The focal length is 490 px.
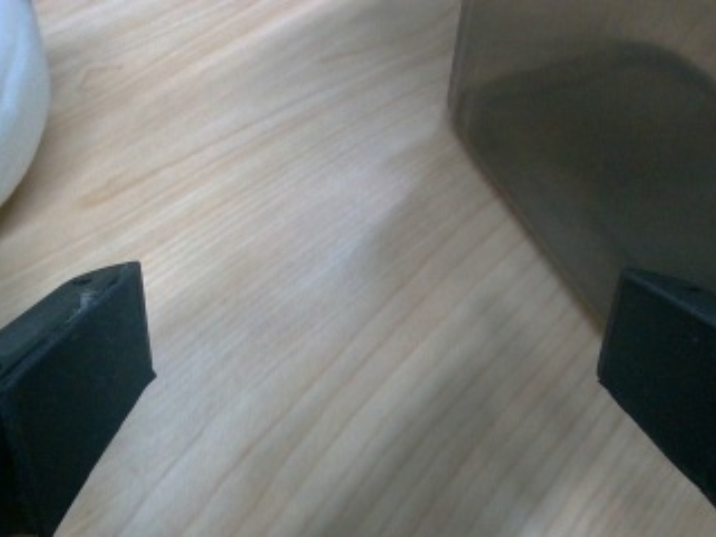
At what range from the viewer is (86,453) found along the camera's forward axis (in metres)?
0.068

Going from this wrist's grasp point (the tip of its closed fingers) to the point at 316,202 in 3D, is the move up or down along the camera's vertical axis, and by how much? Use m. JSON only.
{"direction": "up", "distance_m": 0.031}

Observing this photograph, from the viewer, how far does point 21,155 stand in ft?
0.462

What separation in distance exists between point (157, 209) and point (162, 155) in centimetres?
2.5

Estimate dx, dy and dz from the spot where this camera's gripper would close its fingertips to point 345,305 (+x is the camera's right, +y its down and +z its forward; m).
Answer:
(-0.007, 0.004, 0.041)

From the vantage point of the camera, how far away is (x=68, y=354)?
0.210ft

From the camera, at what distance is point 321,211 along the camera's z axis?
0.173m

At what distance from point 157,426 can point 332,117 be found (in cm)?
13.2

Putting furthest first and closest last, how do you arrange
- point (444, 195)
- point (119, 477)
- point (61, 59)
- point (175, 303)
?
point (61, 59)
point (444, 195)
point (175, 303)
point (119, 477)

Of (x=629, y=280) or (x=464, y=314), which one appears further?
(x=464, y=314)

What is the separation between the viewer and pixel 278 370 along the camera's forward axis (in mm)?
143

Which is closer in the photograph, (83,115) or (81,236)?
(81,236)

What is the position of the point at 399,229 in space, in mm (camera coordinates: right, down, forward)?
(14, -14, 171)

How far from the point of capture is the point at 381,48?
22.1 cm

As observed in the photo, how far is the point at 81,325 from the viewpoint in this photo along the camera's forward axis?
0.219 ft

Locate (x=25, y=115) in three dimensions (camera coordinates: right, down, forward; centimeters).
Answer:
(-9.8, -4.5, 13.7)

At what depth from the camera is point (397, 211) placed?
6.88 inches

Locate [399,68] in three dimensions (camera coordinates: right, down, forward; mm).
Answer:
(18, -88, 214)

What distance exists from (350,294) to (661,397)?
94mm

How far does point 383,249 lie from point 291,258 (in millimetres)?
31

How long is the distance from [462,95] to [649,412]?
0.438ft

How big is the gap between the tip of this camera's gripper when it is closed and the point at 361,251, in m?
0.053

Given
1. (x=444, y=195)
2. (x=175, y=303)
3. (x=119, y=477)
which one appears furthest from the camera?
(x=444, y=195)

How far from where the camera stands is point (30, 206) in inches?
6.49

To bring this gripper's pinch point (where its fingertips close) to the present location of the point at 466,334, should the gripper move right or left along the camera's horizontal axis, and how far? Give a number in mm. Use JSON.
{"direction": "right", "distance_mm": 31}

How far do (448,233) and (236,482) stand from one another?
104 millimetres

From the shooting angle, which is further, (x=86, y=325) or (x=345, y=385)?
(x=345, y=385)
